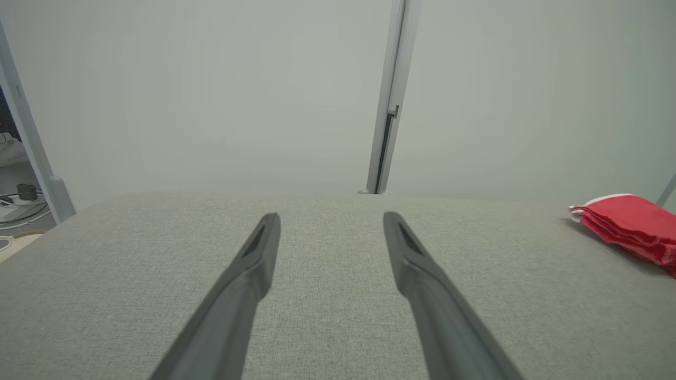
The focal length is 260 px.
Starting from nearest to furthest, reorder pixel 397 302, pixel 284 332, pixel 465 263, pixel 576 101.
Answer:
pixel 284 332 < pixel 397 302 < pixel 465 263 < pixel 576 101

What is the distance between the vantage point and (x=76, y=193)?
76.9 centimetres

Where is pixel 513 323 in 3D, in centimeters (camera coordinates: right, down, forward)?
(16.7, 11.6, 24.1)

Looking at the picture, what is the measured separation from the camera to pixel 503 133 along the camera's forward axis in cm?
75.4

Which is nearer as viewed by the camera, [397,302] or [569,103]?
[397,302]

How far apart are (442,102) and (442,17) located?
0.201 metres

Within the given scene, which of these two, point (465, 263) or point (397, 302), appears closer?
point (397, 302)

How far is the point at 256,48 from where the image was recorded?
25.06 inches

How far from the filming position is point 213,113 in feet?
2.287

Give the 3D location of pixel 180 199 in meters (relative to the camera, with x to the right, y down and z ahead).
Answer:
(-0.260, -0.003, 0.430)

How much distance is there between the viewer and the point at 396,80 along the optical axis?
0.690m

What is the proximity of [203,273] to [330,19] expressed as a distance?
0.636 m

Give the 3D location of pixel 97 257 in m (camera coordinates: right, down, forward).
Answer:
(-0.273, 0.064, 0.287)

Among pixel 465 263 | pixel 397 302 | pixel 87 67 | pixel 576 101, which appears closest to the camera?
pixel 397 302

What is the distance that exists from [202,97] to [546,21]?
0.903m

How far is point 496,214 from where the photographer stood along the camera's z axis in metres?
0.456

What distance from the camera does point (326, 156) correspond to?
0.780 meters

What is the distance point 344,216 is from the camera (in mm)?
402

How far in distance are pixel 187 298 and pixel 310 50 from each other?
2.055ft

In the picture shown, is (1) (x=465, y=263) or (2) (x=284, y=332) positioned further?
(1) (x=465, y=263)

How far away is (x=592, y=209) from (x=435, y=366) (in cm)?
53.2

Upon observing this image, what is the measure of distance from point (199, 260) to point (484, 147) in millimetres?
801

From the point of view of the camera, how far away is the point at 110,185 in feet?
2.515
